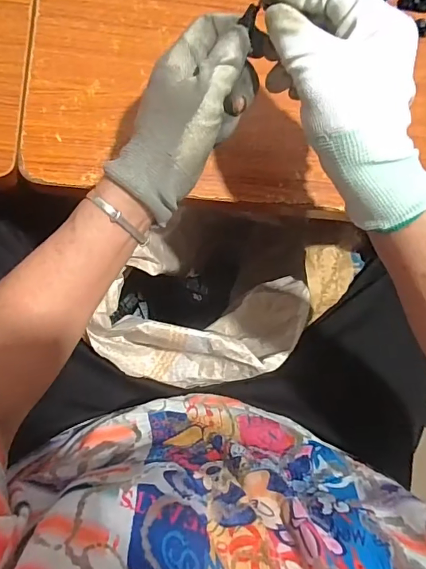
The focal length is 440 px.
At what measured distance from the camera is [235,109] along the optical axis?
0.31m

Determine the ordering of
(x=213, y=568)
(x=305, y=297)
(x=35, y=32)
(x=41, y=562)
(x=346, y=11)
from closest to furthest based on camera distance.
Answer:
(x=41, y=562) < (x=213, y=568) < (x=346, y=11) < (x=35, y=32) < (x=305, y=297)

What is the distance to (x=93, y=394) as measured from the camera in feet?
1.46

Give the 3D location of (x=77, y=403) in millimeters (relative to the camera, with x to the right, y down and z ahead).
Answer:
(-142, 121, 437)

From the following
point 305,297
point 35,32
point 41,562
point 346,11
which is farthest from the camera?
point 305,297

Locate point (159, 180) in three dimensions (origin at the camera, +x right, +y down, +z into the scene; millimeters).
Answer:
(-38, -70, 290)

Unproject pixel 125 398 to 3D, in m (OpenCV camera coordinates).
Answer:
(-0.097, 0.120, 0.459)

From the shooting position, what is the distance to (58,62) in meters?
0.35

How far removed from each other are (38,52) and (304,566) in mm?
415

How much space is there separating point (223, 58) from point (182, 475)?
0.27 metres

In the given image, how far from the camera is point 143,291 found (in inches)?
31.71

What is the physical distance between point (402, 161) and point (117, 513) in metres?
0.26

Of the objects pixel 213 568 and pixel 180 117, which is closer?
pixel 213 568

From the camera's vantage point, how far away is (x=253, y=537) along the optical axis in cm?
24.5

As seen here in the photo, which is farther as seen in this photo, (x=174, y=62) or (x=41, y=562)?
(x=174, y=62)

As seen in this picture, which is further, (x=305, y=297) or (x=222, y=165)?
(x=305, y=297)

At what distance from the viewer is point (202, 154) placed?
291 mm

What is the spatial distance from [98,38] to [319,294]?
1.151 feet

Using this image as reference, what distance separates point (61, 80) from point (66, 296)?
0.20 meters

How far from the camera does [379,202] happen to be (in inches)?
10.86

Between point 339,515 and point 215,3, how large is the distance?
41.9 cm

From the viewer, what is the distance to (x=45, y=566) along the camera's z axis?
196 mm

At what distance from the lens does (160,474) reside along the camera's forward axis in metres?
0.28
